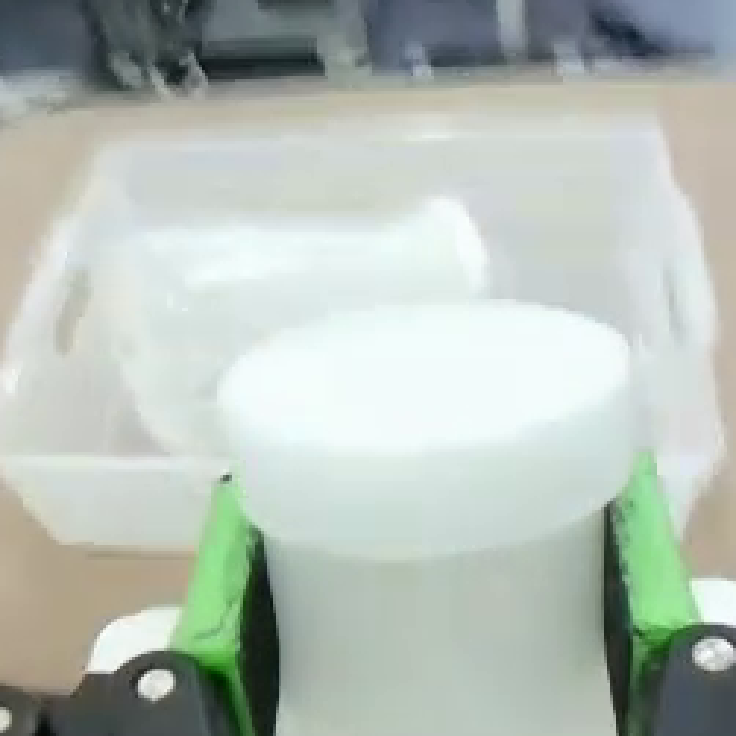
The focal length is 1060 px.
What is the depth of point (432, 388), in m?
0.122
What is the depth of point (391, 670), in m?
0.121
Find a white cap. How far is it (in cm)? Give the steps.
Position in the image: (423, 397)
Edge pixels: (228, 446), (638, 417)
Size in the image = √((638 − 228)² + (446 − 417)²) = 411 px
True size ≈ 4.8 cm
Depth = focal length × true size ÷ size in the image = 1060 × 4.8 ÷ 411 = 12.4 cm
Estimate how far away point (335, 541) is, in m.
0.117
